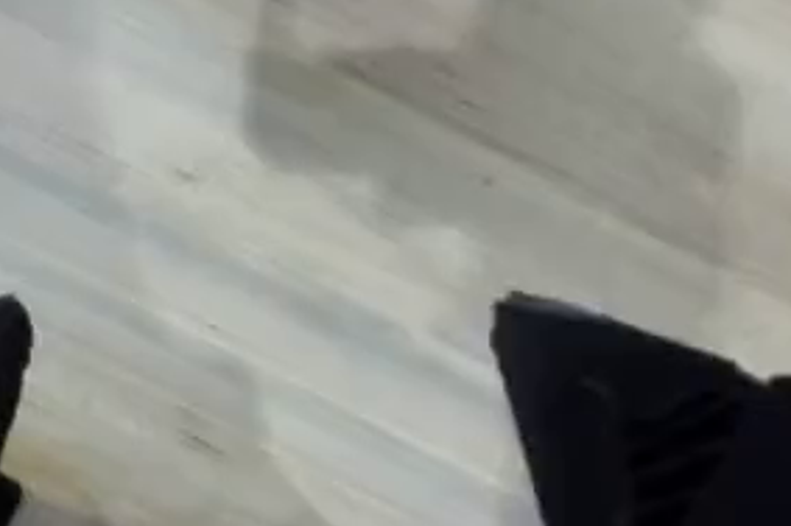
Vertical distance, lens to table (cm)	43.6
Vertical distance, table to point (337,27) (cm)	0.0
